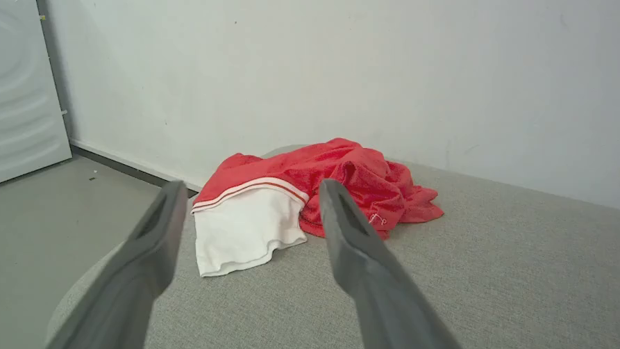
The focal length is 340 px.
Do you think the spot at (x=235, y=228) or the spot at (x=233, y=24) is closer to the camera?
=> The spot at (x=235, y=228).
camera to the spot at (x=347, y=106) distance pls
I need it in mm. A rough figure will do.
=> 771 mm.
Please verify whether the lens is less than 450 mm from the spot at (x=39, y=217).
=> No.
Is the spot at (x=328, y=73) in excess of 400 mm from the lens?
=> Yes.
